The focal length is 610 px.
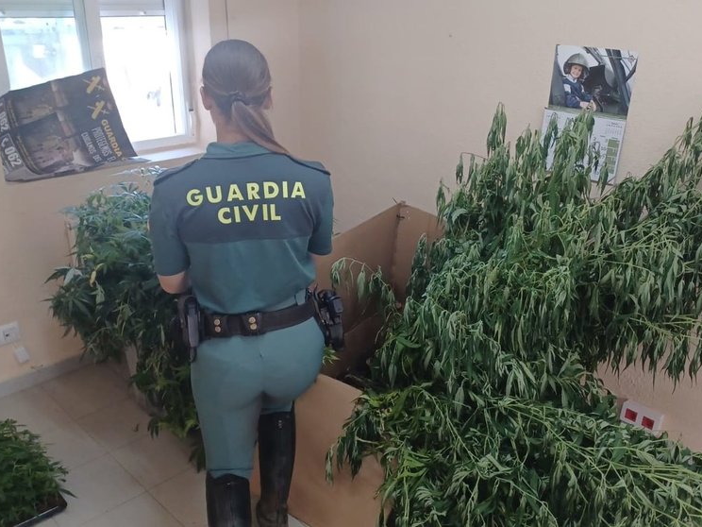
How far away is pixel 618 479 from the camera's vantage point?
3.99 ft

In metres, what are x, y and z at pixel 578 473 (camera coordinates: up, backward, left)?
(-0.44, -1.25, -0.47)

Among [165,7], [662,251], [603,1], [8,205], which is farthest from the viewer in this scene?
[165,7]

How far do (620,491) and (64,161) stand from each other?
2.37 metres

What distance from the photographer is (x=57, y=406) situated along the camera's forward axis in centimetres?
256

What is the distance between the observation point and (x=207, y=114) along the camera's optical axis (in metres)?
3.00

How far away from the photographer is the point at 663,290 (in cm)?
144

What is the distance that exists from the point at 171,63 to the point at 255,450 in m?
1.91

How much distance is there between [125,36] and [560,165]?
2092mm

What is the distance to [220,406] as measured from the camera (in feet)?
5.33

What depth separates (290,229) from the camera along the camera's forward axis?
150 cm

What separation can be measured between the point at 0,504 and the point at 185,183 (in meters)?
1.27

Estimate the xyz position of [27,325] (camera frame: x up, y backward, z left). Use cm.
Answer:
(-26, -261, 134)

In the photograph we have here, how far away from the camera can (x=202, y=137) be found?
3087 mm

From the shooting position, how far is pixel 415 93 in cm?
256

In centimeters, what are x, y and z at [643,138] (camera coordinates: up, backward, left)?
(41, -198, -97)

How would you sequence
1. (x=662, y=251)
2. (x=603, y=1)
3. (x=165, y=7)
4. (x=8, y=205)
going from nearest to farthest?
1. (x=662, y=251)
2. (x=603, y=1)
3. (x=8, y=205)
4. (x=165, y=7)

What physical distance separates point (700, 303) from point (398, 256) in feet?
3.79

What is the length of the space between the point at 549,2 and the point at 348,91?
1.04m

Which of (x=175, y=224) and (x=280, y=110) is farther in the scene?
(x=280, y=110)

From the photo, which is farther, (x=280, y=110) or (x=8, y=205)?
(x=280, y=110)

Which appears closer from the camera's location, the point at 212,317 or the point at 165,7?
the point at 212,317

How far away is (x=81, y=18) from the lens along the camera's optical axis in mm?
2546
